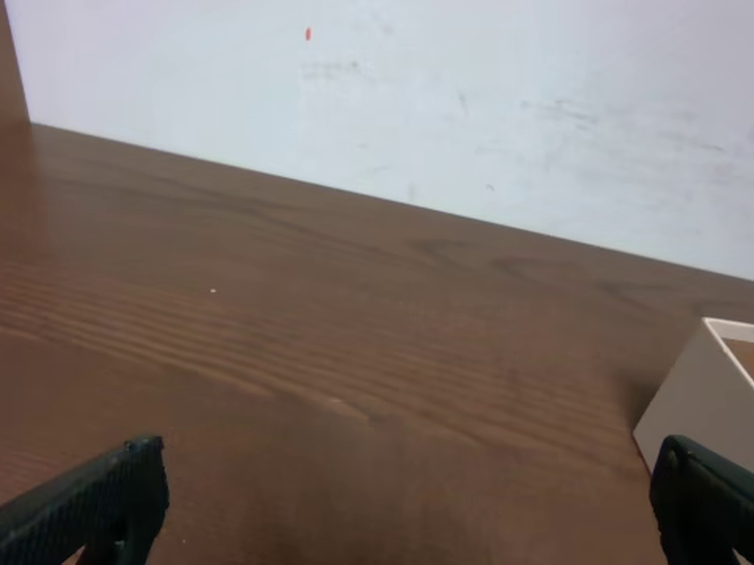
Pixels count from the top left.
Question: To center the gripper on the container at 713,415, go left or right?
Answer: Right

Question: How far ahead, along the approach direction, is the container at 713,415 from the gripper fingers?
Answer: 0.145 meters

